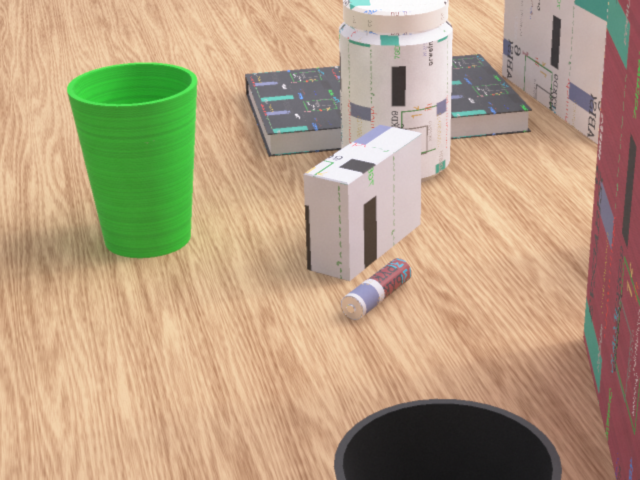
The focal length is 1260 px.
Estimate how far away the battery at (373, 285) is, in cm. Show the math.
Real span ≈ 1.3 cm
Edges: (368, 278), (383, 298)
Apparent span = √((383 − 368)² + (298 − 278)²) = 25 px
Depth = focal length × real span / apparent span = 1260 × 1.3 / 25 = 65.5 cm
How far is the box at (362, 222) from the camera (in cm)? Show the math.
Real span ≈ 7.9 cm
Edges: (362, 136), (362, 270)
Apparent span = 270 − 136 = 134 px
Depth = focal length × real span / apparent span = 1260 × 7.9 / 134 = 74.3 cm
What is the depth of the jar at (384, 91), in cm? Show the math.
Real span ≈ 7.0 cm
Edges: (340, 91), (450, 91)
Apparent span = 450 − 340 = 110 px
Depth = focal length × real span / apparent span = 1260 × 7.0 / 110 = 80.2 cm
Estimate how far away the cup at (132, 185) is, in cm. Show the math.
Real span ≈ 11.5 cm
Edges: (132, 63), (132, 257)
Apparent span = 257 − 63 = 194 px
Depth = focal length × real span / apparent span = 1260 × 11.5 / 194 = 74.7 cm
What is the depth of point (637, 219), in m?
0.487
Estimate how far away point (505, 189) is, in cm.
80.5
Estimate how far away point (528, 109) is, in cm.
88.3
